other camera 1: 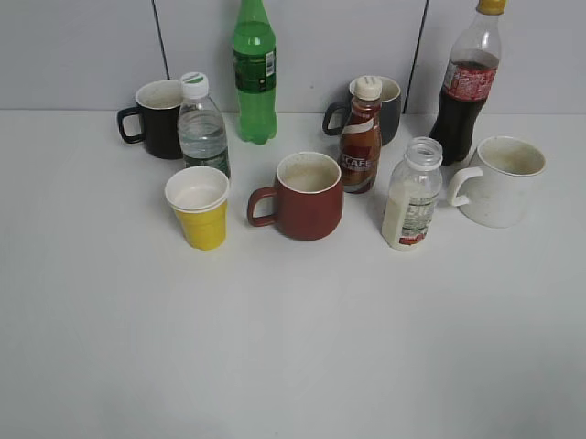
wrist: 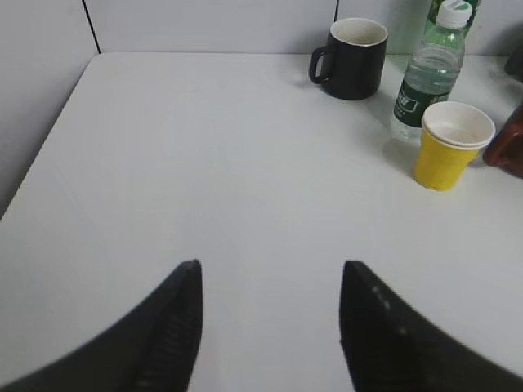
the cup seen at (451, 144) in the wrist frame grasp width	6.5 cm
